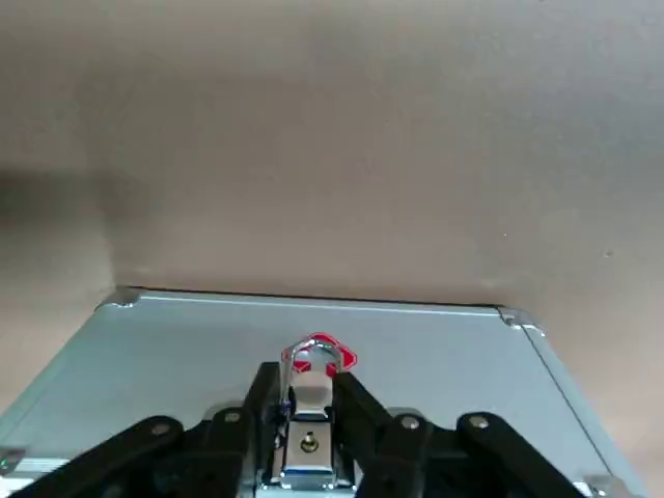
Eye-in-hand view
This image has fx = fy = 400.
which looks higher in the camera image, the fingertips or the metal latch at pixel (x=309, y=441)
The fingertips are higher in the camera image.

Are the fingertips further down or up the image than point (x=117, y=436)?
In the image, the fingertips appear further up.

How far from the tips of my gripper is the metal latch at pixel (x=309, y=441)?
The gap is 2.2 centimeters.

